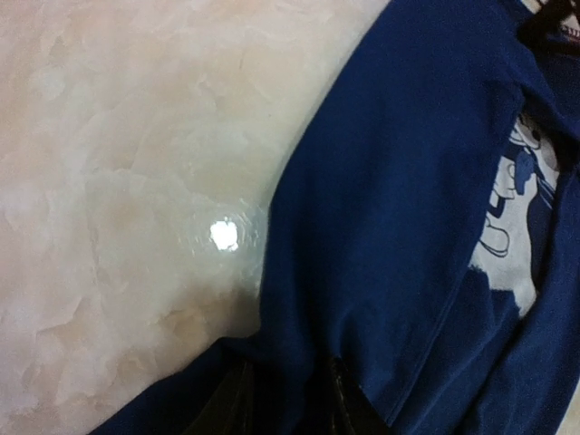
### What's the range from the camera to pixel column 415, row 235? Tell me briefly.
Approximately 118 millimetres.

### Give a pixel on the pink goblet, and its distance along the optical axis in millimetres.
I don't see any pink goblet in this image.

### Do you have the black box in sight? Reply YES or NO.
NO.

